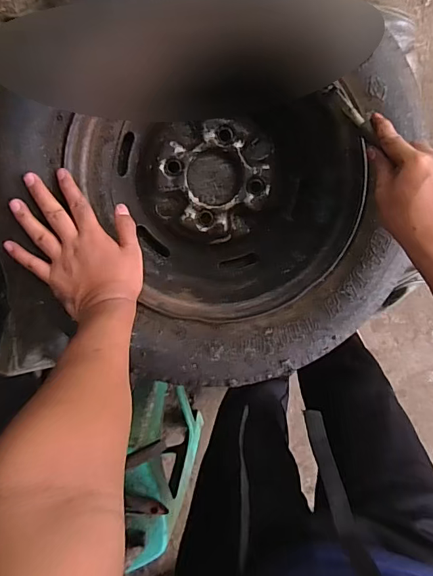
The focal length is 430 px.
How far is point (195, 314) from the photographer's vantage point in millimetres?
519

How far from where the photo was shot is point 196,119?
562 mm

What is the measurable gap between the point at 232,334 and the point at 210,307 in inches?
1.61

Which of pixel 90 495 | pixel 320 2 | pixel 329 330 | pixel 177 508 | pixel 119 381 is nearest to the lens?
pixel 90 495

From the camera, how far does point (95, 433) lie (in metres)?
0.30

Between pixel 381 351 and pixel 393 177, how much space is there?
3.087 feet

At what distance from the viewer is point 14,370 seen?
0.62 m

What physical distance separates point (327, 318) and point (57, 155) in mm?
354

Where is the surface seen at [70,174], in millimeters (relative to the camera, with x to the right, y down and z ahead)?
(-158, -125, 462)

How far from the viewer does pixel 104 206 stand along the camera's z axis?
51.0 cm

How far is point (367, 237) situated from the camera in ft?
1.61

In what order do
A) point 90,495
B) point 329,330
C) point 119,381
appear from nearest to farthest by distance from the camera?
point 90,495, point 119,381, point 329,330

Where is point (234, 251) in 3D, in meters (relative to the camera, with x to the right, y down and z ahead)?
(0.025, -0.054, 0.608)

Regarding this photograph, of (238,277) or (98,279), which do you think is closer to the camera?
(98,279)

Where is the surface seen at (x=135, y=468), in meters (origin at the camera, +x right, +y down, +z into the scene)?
(-0.135, 0.294, 0.767)

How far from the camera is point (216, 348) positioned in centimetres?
51.2

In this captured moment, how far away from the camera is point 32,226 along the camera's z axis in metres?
0.45

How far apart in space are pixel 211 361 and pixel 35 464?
272 millimetres

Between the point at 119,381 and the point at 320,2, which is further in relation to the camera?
the point at 320,2

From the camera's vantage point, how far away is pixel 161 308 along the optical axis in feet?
1.68

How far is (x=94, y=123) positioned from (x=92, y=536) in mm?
387

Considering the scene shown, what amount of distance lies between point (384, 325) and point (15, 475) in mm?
1163

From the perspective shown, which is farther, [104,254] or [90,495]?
[104,254]
